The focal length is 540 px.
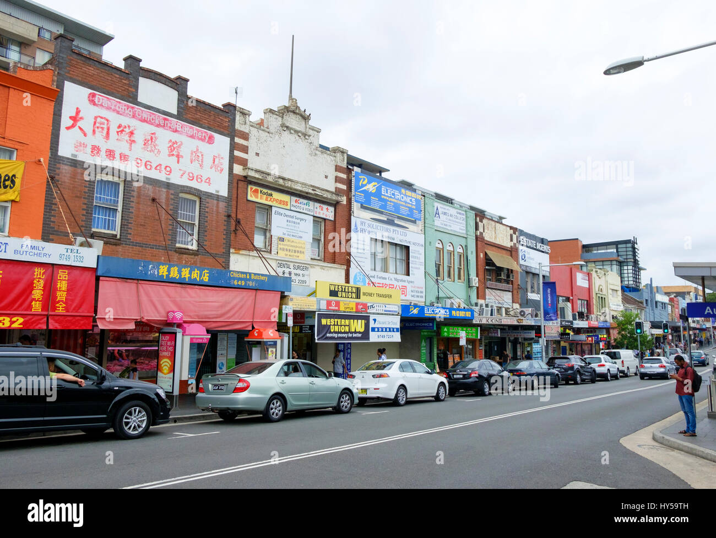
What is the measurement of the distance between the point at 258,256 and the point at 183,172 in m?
3.87

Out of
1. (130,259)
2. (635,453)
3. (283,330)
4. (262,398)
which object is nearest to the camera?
(635,453)

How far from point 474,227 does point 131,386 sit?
25.0 m

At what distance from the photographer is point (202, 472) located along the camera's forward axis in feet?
24.1

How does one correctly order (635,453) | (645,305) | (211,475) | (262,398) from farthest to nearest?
1. (645,305)
2. (262,398)
3. (635,453)
4. (211,475)

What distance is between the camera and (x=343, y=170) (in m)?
23.7

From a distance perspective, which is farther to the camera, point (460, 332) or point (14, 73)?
point (460, 332)

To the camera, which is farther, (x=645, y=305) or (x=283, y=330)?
(x=645, y=305)

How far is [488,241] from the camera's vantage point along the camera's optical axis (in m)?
33.6

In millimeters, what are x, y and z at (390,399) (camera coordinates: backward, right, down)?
(-17047, 1015, 4121)

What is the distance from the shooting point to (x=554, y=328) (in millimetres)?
35625

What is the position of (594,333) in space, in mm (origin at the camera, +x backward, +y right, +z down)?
(-49750, 21747, 5949)

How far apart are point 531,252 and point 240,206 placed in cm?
2574

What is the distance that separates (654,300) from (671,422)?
244 ft

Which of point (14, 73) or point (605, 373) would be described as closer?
point (14, 73)

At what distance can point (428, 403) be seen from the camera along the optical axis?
697 inches

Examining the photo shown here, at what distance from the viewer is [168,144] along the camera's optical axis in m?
17.3

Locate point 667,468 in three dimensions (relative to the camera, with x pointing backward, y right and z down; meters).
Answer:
(-8.29, 4.75, 3.05)

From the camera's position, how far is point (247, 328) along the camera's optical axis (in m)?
17.6

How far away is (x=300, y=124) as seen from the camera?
22031mm

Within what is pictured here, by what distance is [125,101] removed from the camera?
16.3 metres

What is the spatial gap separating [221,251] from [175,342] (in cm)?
503

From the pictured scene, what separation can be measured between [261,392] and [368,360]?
1314cm
